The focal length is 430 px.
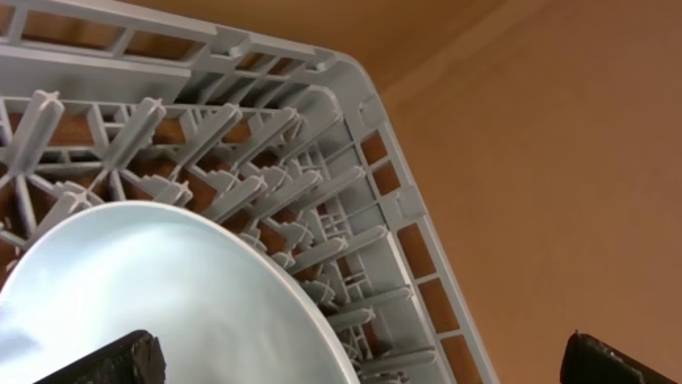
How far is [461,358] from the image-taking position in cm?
37.4

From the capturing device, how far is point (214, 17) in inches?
12.51

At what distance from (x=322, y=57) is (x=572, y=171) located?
0.289 meters

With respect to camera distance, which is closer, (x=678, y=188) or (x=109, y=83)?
(x=109, y=83)

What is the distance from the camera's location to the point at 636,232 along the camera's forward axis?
413 millimetres

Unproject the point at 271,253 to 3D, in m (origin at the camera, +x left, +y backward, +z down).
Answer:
(0.056, -0.348, 0.050)

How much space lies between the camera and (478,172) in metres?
0.508

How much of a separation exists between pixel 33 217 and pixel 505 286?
460mm

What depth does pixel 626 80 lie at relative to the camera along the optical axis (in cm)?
40.6

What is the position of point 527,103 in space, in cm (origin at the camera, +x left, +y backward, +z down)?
(-20.8, -46.5, -9.9)

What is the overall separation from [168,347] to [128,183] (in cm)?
16.1

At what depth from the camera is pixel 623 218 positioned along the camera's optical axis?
41.9 cm

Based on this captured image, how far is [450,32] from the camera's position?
1.609 ft

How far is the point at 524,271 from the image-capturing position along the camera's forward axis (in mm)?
485

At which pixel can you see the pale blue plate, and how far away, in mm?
(168,316), 169 mm

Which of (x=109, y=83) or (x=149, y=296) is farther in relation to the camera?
(x=109, y=83)

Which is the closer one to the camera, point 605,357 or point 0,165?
point 605,357

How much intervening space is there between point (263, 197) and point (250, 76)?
9.9cm
